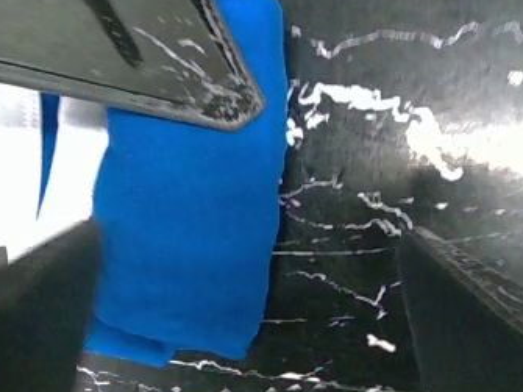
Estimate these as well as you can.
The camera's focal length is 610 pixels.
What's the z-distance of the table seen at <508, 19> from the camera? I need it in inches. 6.8in or so.
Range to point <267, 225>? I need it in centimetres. Depth: 17.8cm.
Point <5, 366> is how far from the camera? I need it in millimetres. About 94mm from the camera.
